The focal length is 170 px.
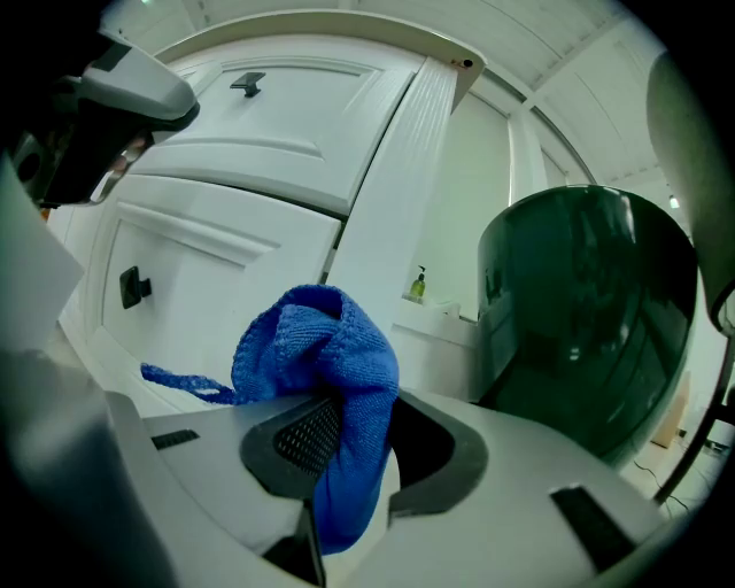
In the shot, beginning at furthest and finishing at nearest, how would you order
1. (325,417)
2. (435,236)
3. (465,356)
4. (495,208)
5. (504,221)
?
(495,208) > (435,236) > (465,356) > (504,221) > (325,417)

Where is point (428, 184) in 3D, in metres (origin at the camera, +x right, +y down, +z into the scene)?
(0.046, -0.089, 0.114)

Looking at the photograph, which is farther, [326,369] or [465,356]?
[465,356]

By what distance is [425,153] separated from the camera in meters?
0.113

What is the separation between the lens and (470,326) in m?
0.669

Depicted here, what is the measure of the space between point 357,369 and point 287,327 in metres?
0.038

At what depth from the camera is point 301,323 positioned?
0.079 metres

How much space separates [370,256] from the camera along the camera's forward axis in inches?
4.24

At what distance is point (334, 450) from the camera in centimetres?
7.9

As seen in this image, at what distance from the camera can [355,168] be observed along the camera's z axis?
0.106m

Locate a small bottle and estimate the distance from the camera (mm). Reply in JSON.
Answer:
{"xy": [418, 281], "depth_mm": 785}

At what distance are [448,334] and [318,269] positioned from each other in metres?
0.673

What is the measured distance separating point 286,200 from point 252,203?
0.024 metres

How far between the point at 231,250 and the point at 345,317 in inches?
3.60

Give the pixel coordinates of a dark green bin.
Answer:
[585, 310]

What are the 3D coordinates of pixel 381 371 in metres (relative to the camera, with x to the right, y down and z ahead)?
(0.006, 0.035, 0.080)

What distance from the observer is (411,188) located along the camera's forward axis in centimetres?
11.1

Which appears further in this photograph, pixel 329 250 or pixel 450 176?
pixel 450 176

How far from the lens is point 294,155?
0.325 feet
